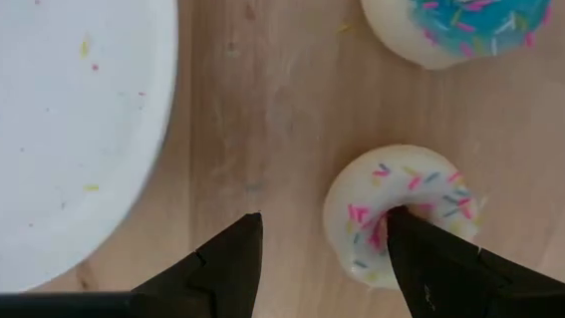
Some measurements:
- Need the farther of the small blue donut seen at 459,15 and the white plate seen at 50,130 from the camera. Answer in a sentence.
- The white plate is the more distant one.
- How far from the camera would you say the spot at 376,229 is? Answer in a sentence.
- It's roughly 102 millimeters from the lens.
- depth from camera for the small white sprinkled donut seen at 410,194
Answer in a sentence.
- The small white sprinkled donut seen at 410,194 sits about 96 millimeters away.
- Find the distance between the spot at 169,140 and the camera. Tell me briefly.
- Depth: 114 millimeters.
- Taking 110 millimeters as the threshold, is the spot at 425,41 beyond it from the camera?
- No.
